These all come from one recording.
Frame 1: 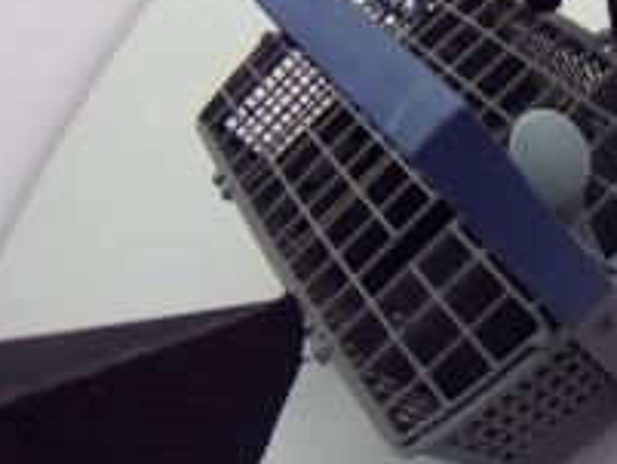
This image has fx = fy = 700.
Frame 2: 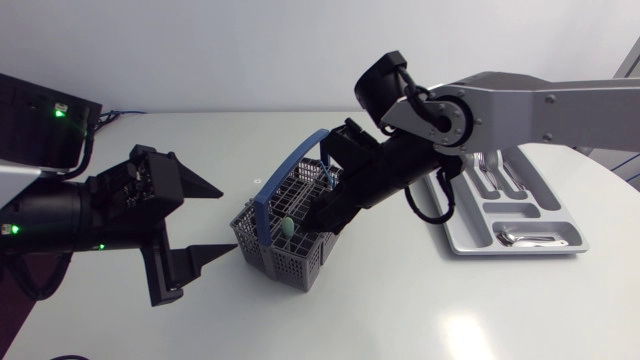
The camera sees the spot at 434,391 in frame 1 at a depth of 8.6 inches.
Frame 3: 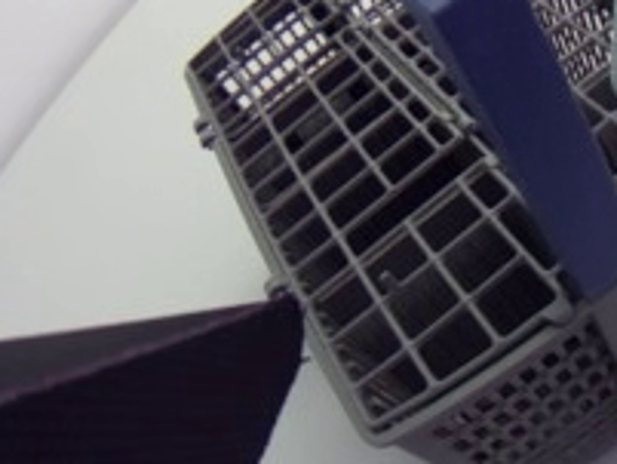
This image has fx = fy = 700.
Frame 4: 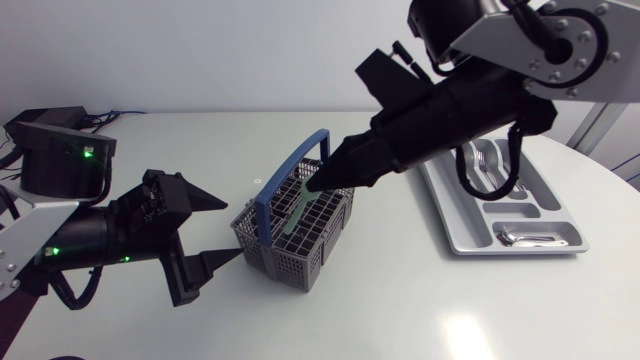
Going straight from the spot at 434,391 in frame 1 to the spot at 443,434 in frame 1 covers 0.6 inches.
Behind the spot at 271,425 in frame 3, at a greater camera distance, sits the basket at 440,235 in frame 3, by 3.8 inches.
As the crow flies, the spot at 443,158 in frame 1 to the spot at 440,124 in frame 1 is 0.3 inches.
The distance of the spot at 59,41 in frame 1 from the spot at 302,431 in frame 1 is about 21.1 inches.
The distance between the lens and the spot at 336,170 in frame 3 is 9.1 inches.
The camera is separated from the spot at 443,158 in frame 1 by 5.6 inches.
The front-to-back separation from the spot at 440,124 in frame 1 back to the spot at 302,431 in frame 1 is 9.7 inches.
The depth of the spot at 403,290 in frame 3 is 7.5 inches.
